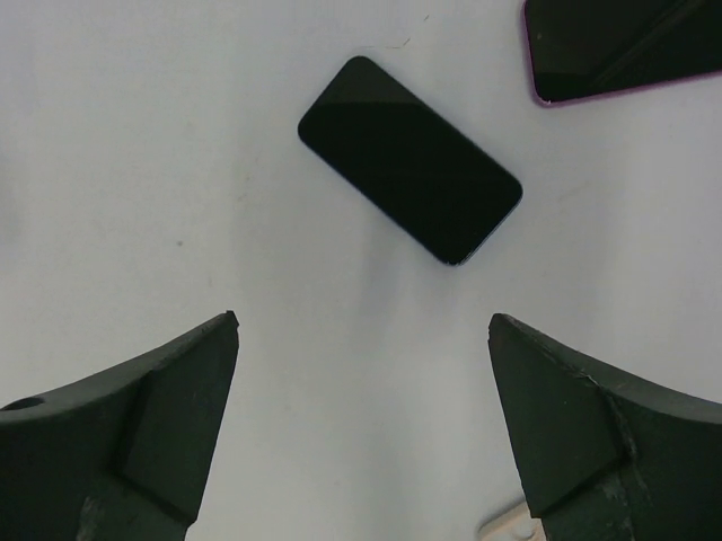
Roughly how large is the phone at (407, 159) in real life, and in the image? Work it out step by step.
Real size: about 14.9 cm
Edges: (325, 90), (492, 231)
Size in pixels = sqrt((492 - 325)^2 + (231 - 90)^2) = 219 px
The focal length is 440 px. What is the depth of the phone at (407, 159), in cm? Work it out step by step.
Depth = focal length * real size / size in pixels = 440 * 14.9 / 219 = 29.9 cm
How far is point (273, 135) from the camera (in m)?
0.32
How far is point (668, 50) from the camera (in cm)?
26.3
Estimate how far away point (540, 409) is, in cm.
10.5
